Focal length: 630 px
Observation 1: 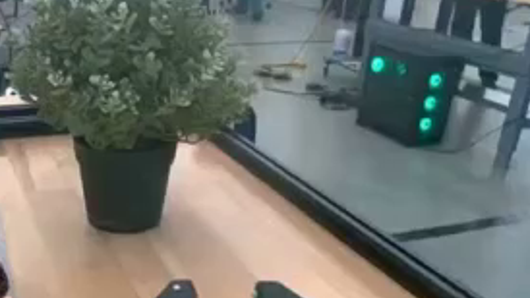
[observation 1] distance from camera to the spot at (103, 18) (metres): 0.43
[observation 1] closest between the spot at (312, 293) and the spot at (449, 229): spot at (312, 293)
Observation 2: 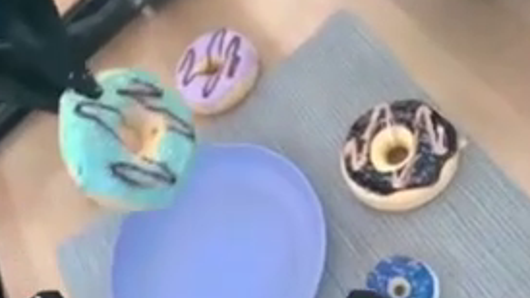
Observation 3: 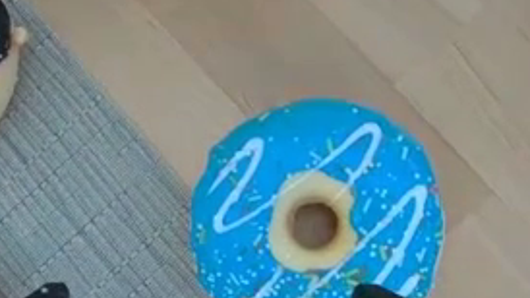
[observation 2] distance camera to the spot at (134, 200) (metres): 0.32
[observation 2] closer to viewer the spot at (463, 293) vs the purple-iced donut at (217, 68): spot at (463, 293)
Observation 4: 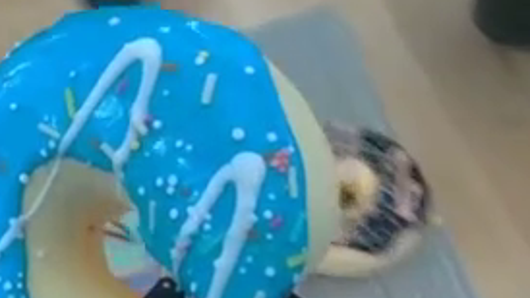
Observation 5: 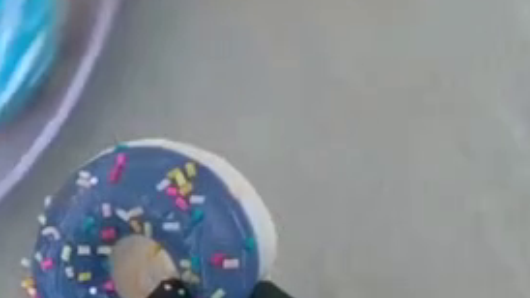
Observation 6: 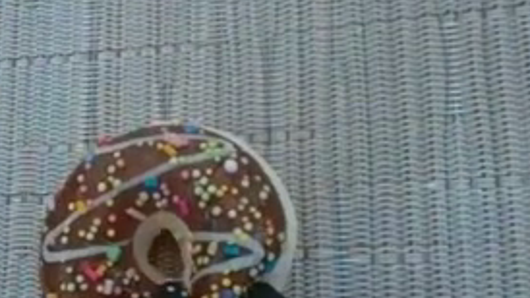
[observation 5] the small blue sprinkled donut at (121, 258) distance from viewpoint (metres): 0.10
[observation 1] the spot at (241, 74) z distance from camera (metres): 0.50
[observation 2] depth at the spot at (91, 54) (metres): 0.72
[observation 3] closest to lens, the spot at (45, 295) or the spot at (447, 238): spot at (45, 295)
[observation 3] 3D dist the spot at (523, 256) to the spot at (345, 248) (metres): 0.07
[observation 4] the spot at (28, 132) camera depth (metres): 0.10
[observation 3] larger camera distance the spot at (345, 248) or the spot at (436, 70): spot at (436, 70)
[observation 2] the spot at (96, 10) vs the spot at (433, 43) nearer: spot at (433, 43)
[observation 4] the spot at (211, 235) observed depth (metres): 0.09
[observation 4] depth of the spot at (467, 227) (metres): 0.35
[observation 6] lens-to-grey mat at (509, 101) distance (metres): 0.12
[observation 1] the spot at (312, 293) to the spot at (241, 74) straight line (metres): 0.18
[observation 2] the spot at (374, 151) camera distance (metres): 0.48
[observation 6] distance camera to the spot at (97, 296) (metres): 0.10
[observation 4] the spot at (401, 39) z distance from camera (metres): 0.43
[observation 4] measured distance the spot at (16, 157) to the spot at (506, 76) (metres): 0.36
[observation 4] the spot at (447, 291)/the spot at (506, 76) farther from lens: spot at (506, 76)
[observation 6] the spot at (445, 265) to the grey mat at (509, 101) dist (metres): 0.03
